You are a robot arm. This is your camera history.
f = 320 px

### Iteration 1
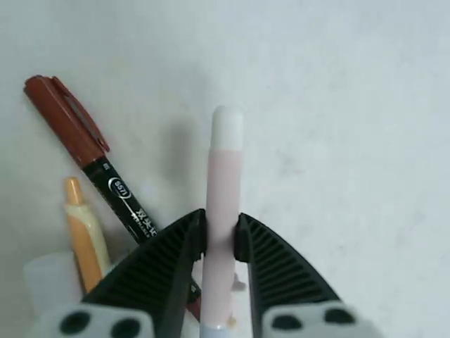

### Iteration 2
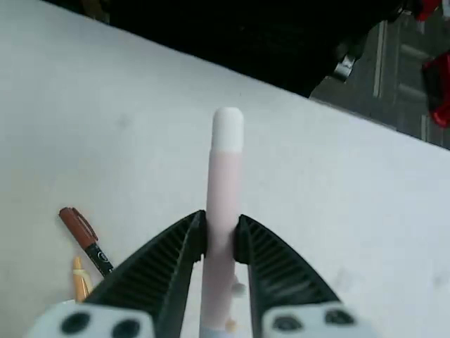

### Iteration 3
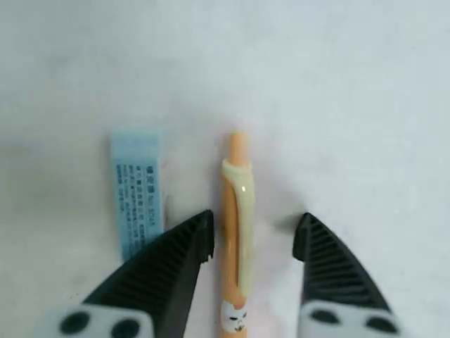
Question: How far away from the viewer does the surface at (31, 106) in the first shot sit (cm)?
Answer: Maybe 13.7 cm.

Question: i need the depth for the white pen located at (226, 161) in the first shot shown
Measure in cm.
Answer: Its depth is about 12.2 cm.

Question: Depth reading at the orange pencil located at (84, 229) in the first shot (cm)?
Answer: 14.0 cm or so.

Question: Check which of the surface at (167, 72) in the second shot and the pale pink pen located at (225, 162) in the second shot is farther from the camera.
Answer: Looks like the surface at (167, 72) in the second shot.

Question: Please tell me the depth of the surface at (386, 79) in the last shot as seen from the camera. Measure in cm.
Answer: Looks like 12.4 cm.

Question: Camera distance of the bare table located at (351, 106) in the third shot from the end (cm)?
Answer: Roughly 14.5 cm.

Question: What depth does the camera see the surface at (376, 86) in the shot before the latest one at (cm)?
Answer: 128.5 cm.

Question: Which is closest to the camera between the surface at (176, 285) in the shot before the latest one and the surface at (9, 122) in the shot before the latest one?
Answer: The surface at (176, 285) in the shot before the latest one is nearer.

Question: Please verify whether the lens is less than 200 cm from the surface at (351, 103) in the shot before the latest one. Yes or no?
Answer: yes

